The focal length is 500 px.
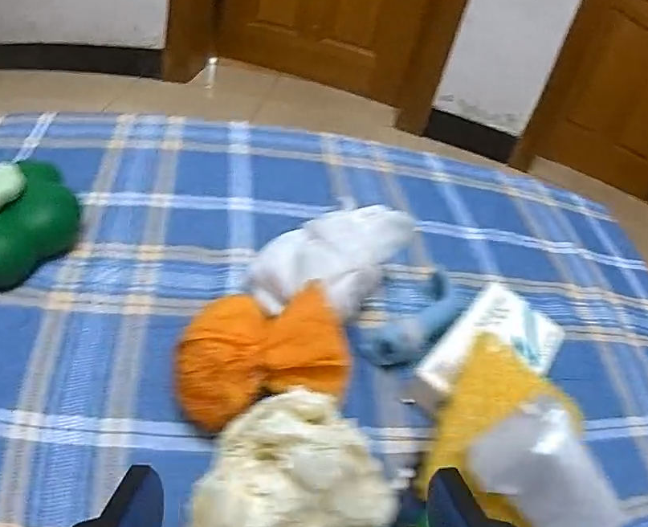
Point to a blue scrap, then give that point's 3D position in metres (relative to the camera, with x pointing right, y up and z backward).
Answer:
(411, 334), at (0.039, -0.031, -0.216)

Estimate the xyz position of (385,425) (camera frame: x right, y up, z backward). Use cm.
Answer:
(2.6, -6.7, -19.9)

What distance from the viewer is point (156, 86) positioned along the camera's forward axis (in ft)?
5.55

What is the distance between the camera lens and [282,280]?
21.5 cm

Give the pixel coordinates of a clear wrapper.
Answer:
[515,443]

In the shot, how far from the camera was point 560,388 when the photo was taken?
237mm

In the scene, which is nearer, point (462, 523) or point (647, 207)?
point (462, 523)

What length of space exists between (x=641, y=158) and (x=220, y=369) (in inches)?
93.24

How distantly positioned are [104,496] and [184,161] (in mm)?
225

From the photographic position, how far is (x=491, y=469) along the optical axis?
0.14 m

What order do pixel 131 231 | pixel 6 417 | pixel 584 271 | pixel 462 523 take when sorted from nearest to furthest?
pixel 462 523 < pixel 6 417 < pixel 131 231 < pixel 584 271

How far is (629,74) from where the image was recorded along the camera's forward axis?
65.79 inches

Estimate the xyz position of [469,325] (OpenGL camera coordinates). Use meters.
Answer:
(0.069, -0.028, -0.227)

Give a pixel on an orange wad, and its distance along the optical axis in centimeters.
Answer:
[258, 358], 18.0 centimeters

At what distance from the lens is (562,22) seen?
1.41 m

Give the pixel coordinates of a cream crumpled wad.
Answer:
[287,499]

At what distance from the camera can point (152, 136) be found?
0.33m

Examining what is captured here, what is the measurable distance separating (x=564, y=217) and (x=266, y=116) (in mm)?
1387

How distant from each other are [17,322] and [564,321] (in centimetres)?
30.2

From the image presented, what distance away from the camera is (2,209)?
210 mm

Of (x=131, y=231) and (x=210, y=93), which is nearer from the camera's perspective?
(x=131, y=231)

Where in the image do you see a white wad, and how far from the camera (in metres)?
(331, 258), 0.207 metres
